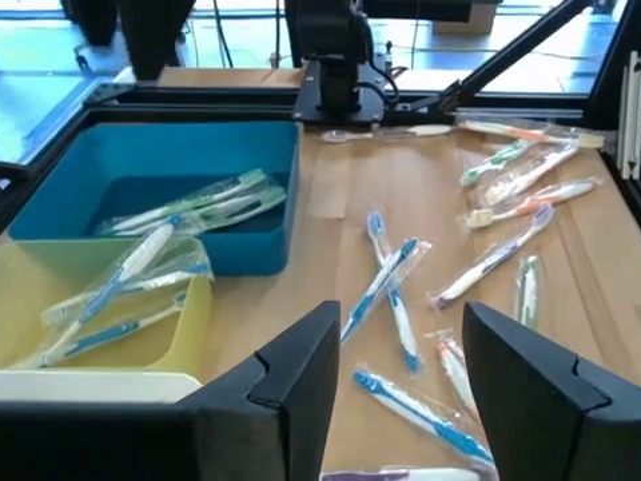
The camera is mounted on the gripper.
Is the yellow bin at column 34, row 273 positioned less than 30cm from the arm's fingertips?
no
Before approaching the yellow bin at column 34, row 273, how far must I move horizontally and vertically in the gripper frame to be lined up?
left: 31.5cm, then down: 10.5cm
